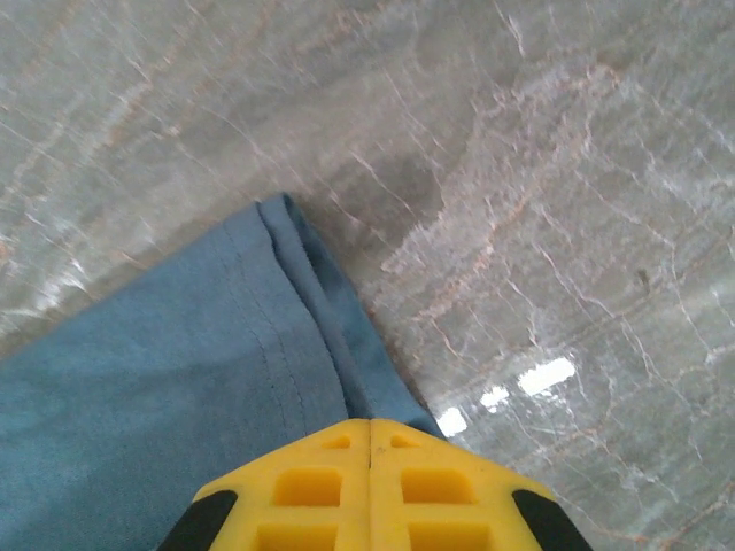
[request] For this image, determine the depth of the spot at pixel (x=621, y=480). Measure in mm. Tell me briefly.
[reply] Somewhere near 166 mm.
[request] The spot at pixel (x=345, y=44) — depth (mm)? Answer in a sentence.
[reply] That's 142 mm.
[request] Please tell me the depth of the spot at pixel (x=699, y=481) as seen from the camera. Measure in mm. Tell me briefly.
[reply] About 165 mm.
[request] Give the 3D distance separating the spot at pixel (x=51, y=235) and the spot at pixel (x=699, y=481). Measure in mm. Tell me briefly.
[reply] 252 mm or so.
